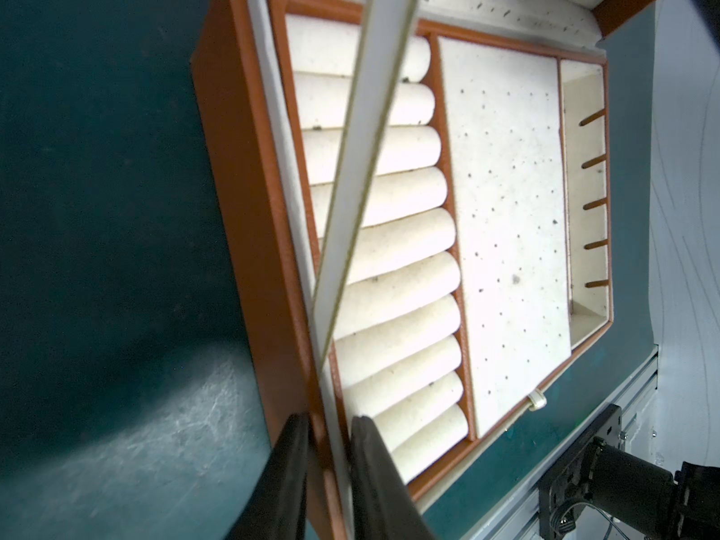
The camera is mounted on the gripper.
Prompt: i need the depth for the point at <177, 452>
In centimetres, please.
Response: 11.6 cm

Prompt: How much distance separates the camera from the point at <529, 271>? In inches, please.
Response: 6.6 in

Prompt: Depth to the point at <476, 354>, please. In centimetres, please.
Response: 14.1 cm

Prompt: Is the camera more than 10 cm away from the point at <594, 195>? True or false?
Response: True

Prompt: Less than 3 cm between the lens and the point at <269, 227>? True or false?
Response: False

